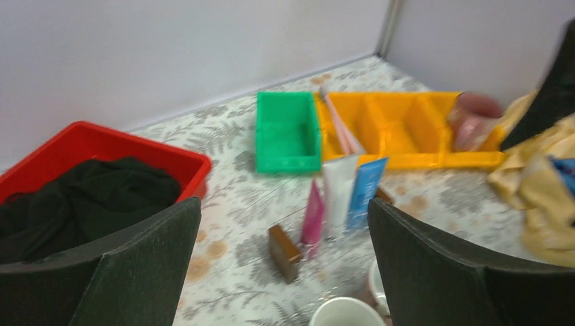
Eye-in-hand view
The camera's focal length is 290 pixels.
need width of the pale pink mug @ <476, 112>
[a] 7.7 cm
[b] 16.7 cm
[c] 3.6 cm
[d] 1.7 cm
a
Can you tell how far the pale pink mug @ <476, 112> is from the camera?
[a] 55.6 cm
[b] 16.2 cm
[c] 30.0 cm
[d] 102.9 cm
a
